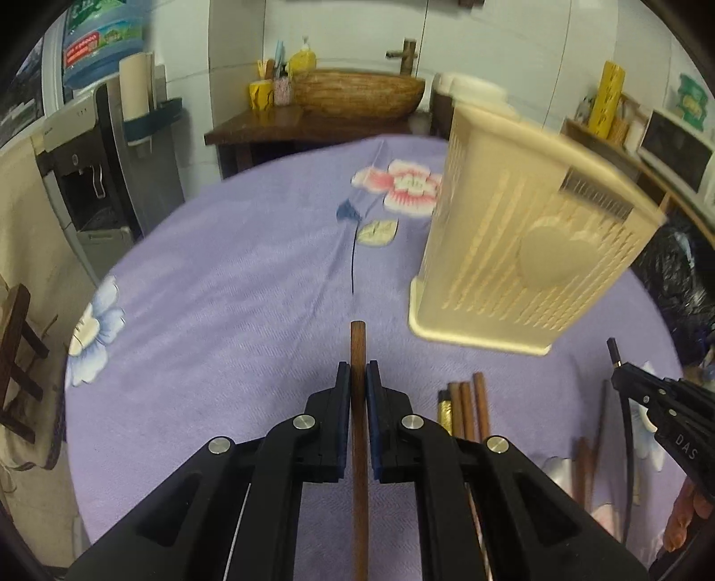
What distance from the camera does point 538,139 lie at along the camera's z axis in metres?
0.080

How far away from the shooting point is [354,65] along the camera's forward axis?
741mm

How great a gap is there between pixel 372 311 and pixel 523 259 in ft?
0.385

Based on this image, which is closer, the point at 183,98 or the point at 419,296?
the point at 419,296

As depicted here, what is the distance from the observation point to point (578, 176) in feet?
0.278

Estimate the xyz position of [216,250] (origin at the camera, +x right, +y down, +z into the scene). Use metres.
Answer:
(-0.137, -0.047, 0.238)

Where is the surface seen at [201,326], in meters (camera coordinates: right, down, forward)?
(-0.120, 0.020, 0.186)

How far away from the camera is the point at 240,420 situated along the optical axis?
147 millimetres

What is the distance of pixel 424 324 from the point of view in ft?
0.646

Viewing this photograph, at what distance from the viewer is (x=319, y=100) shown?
554 mm

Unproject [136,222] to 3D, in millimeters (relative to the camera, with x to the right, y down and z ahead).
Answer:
(-616, -215, 551)

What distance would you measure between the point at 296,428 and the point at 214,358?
12.9 cm

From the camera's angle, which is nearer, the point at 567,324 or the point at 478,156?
the point at 478,156

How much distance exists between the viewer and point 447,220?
134 millimetres

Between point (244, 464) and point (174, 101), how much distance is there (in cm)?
81.7

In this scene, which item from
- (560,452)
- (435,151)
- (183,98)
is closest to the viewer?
(560,452)

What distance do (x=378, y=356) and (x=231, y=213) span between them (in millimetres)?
228

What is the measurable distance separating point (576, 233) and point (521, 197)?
0.137 feet

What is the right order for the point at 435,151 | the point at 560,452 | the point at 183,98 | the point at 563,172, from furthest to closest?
the point at 183,98 > the point at 435,151 > the point at 560,452 > the point at 563,172

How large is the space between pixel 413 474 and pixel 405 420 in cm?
1.7

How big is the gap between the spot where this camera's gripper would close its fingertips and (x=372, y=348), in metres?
0.060

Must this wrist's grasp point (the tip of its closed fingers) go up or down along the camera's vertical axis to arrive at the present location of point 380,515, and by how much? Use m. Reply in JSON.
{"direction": "down", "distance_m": 0.087}

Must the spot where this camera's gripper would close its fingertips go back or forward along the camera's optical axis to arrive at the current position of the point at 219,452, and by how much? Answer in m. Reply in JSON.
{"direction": "back", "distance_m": 0.072}

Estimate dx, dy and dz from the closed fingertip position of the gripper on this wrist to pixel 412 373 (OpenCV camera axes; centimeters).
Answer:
(3.7, 1.6, 5.0)

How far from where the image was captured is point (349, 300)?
215 millimetres

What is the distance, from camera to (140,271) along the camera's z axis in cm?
20.9
